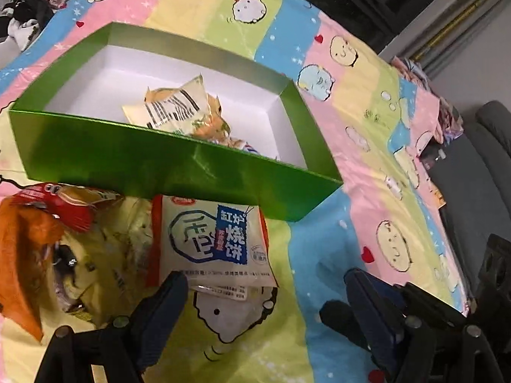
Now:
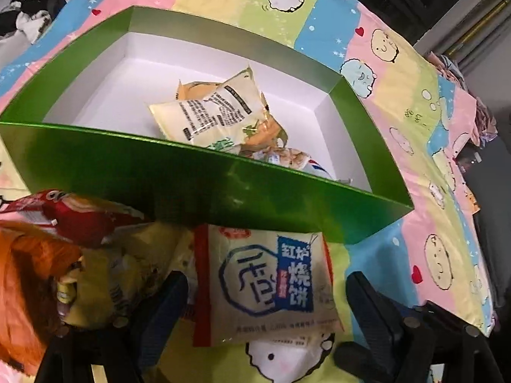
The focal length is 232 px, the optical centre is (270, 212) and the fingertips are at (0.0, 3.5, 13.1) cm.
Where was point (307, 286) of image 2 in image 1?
[242, 244]
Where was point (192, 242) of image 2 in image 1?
[150, 209]
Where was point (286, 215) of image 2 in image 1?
[228, 190]
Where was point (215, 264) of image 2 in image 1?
[165, 223]
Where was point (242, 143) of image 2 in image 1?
[191, 133]
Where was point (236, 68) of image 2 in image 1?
[191, 76]
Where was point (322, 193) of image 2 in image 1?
[256, 169]
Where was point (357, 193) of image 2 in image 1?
[283, 167]
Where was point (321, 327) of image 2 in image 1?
[254, 278]
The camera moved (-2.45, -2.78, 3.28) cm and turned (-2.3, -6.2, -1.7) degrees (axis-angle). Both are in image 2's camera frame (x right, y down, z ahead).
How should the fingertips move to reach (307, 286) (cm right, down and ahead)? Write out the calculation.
Same point in image 1: (242, 244)
Lens distortion: small
Corrected for the turn = (242, 244) rotated by (2.3, 6.2, 1.7) degrees = (267, 234)
Shift in y = 234 - 286 = -52 px
Pixels from centre = 234 - 212 = 22 px
Depth = (focal length * move down - pixels from centre * move ahead) / shift = (232 * (-2.78) - 22 * 3.28) / (-52) = (-644.96 - 72.16) / (-52) = -717.12 / (-52) = 13.8 cm
Right of the camera ~ 2.3 cm
Down from the camera ~ 4.6 cm
From the fingertips = (right, down, depth) - fingertips = (2.3, 4.6, 13.8) - (0.0, 3.5, 13.1) = (2.3, 1.1, 0.7) cm
Between the fingers? maybe
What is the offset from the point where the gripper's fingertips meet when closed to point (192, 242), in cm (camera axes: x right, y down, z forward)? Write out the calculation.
Same point in image 1: (150, 209)
Lens distortion: noticeable, but triangulation still works here
Corrected for the turn = (150, 209) rotated by (2.3, 6.2, 1.7) degrees = (180, 197)
Shift in y = 197 - 242 = -45 px
Pixels from centre = 197 - 212 = -15 px
Depth = (focal length * move down - pixels from centre * move ahead) / shift = (232 * (-2.78) - (-15) * 3.28) / (-45) = (-644.96 - (-49.2)) / (-45) = -595.76 / (-45) = 13.2 cm
Right of the camera ~ -4.6 cm
Down from the camera ~ 1.8 cm
From the fingertips = (right, down, depth) - fingertips = (-4.6, 1.8, 13.2) - (0.0, 3.5, 13.1) = (-4.6, -1.7, 0.1) cm
Between the fingers? maybe
